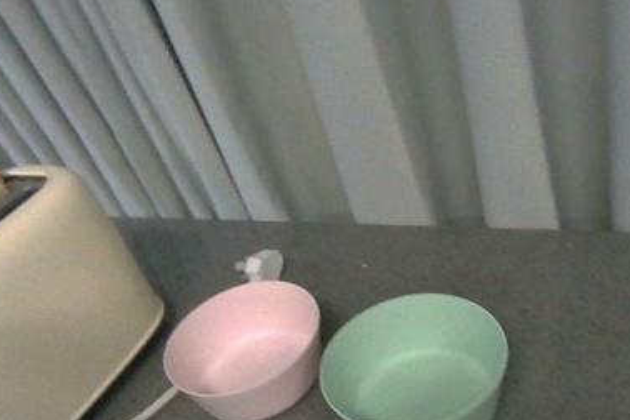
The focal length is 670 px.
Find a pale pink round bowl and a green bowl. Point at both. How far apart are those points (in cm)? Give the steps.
Pale pink round bowl: at (242, 355), depth ≈ 52.8 cm
Green bowl: at (412, 369), depth ≈ 46.7 cm
Gap in the image plane ≈ 12.7 cm
Depth gap = 52.8 - 46.7 = 6.1 cm
Total distance = √(gap in the image plane² + depth gap²) = √(12.7² + 6.1²) = 14.1 cm
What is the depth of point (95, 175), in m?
0.780
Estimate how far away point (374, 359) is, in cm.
47.1
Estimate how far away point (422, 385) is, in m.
0.454
